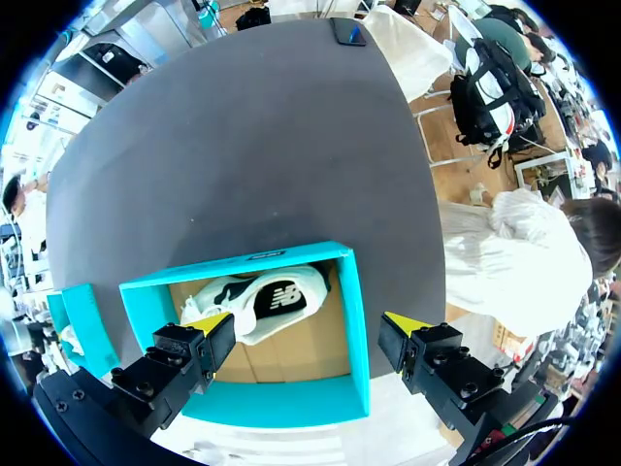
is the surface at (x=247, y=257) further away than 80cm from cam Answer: no
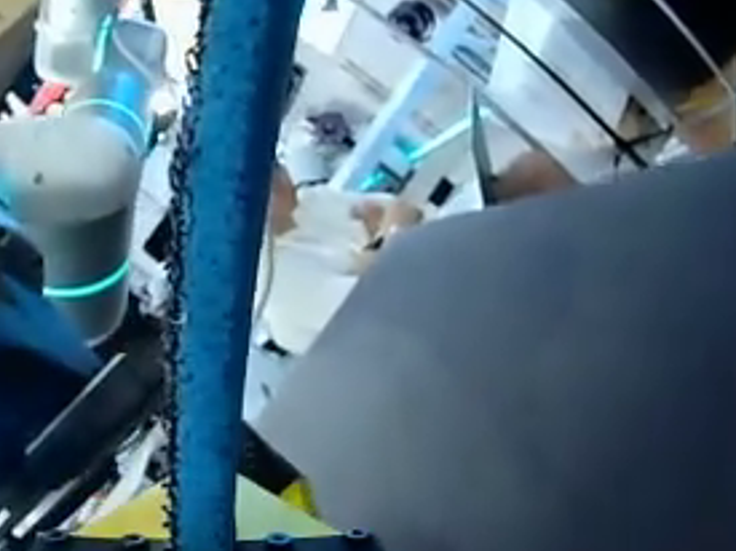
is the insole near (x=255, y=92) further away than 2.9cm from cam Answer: yes
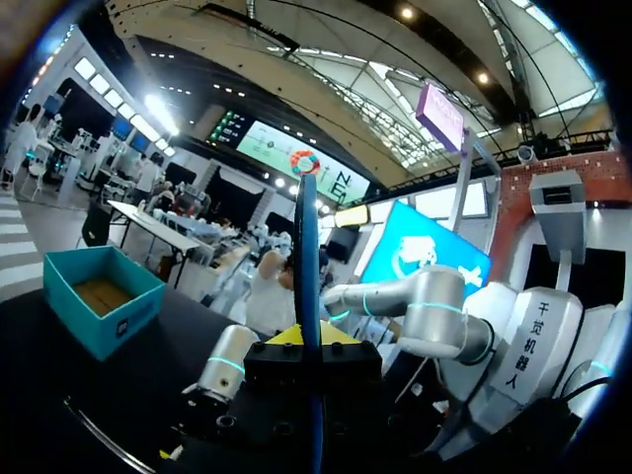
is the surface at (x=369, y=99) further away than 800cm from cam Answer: no
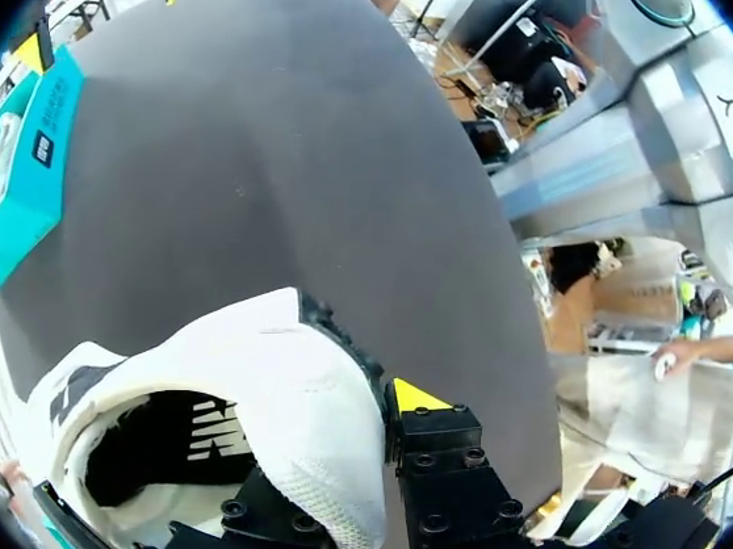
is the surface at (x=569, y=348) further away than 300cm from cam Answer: no
